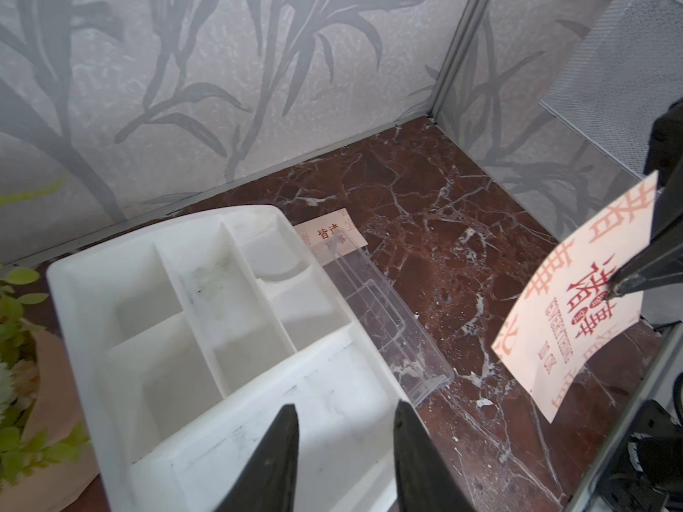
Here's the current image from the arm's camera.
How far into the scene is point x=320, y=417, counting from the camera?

Roughly 22.5 cm.

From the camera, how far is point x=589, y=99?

51.5 cm from the camera.

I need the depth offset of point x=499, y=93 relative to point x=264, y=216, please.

About 41.2 cm further away.

